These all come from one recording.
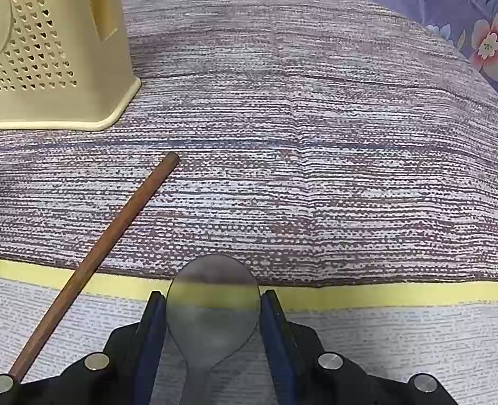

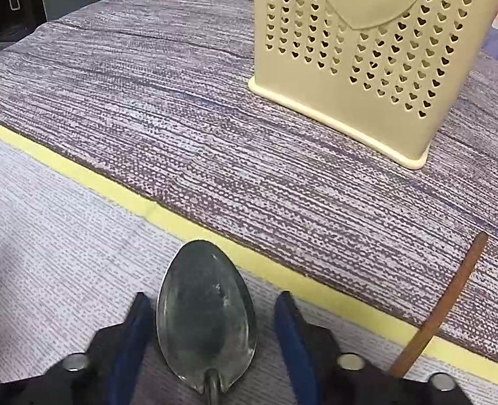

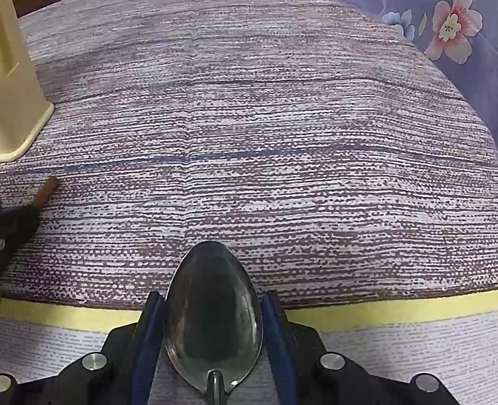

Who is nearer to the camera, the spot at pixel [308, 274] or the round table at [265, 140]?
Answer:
The spot at pixel [308, 274]
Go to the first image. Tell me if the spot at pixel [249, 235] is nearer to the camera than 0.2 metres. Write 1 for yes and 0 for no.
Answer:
1
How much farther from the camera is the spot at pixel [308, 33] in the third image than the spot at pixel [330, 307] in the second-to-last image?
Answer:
0.148 metres
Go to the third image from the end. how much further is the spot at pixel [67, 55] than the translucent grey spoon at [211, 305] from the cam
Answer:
Around 0.026 metres
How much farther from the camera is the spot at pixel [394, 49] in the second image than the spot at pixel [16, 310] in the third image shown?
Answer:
0.028 metres
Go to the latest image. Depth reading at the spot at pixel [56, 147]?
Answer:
Around 0.187 metres
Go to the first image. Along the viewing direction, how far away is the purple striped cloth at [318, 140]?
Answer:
Around 0.186 metres
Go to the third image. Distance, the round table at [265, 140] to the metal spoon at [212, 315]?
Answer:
Around 0.109 metres
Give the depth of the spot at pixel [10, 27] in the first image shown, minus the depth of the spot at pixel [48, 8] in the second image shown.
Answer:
-0.498 metres
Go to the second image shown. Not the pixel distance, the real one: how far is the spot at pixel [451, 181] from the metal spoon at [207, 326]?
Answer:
Around 0.177 metres
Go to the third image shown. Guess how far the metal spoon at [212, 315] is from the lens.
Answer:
Around 0.106 metres
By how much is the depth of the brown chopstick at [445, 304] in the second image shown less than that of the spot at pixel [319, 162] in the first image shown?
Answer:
0.046 metres
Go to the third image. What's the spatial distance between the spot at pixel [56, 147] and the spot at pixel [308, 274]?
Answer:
Around 0.175 metres
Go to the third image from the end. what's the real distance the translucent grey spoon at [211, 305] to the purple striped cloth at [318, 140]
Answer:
Around 0.114 metres
